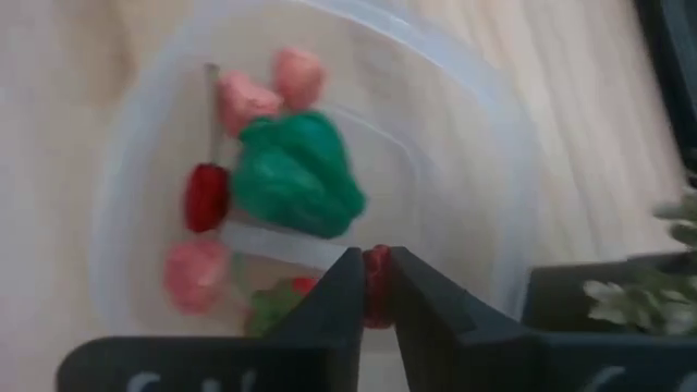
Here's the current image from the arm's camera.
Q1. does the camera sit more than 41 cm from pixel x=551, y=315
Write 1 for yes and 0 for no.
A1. 0

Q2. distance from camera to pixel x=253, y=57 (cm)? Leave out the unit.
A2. 17.8

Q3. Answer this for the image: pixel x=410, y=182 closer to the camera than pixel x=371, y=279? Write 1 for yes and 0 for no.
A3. 0

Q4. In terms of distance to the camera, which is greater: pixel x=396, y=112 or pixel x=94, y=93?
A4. pixel x=396, y=112

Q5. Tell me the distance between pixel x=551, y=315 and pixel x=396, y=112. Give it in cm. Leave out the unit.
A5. 13.8

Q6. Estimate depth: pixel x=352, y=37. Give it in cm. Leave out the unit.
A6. 20.0

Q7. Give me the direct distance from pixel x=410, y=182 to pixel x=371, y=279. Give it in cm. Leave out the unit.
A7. 11.3

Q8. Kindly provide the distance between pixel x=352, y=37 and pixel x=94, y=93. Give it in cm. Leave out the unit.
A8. 13.0

